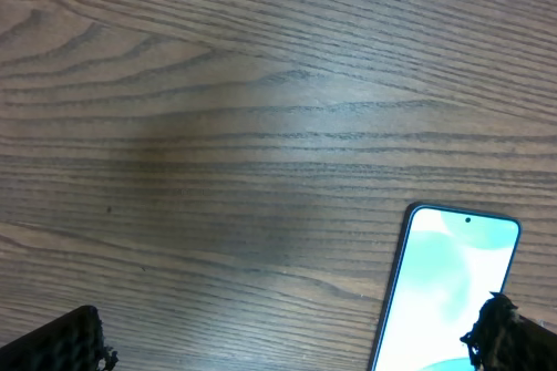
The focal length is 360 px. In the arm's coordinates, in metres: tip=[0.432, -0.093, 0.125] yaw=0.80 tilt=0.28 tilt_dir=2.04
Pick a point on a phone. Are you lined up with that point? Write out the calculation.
Phone: at (456, 247)
Going straight down, the gripper lands at: (261, 214)
Error right in the image ≈ 0.124 m
Error up in the image ≈ -0.022 m
Image right, in the arm's axes = (cos(yaw), sin(yaw)) = (cos(0.80), sin(0.80)) = (0.697, 0.717)
Image up, in the arm's axes = (-sin(yaw), cos(yaw)) = (-0.717, 0.697)
Move = error right × image right + error up × image up = 0.124 × (0.697, 0.717) + (-0.022) × (-0.717, 0.697) = (0.102, 0.074) m
New position = tip + move = (0.432, -0.093) + (0.102, 0.074) = (0.534, -0.019) m
Length of the move = √(0.102² + 0.074²) = 0.126 m
Lined up (within 0.02 m)? 0.126 ≥ 0.02, so no
